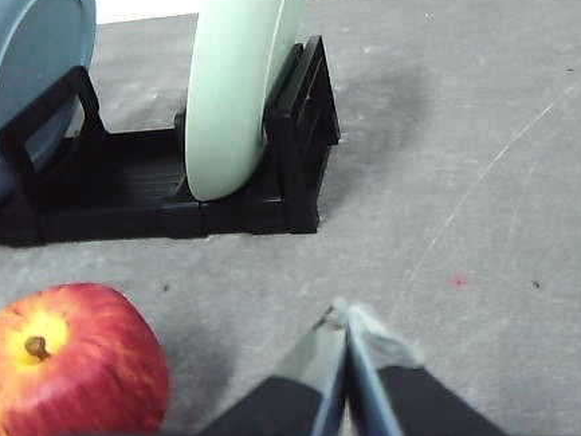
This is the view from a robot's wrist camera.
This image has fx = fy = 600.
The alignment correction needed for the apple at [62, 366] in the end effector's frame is 10.0 cm to the left and 5.8 cm down.
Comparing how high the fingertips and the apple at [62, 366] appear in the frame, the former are higher.
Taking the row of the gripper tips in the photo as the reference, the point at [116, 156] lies above it.
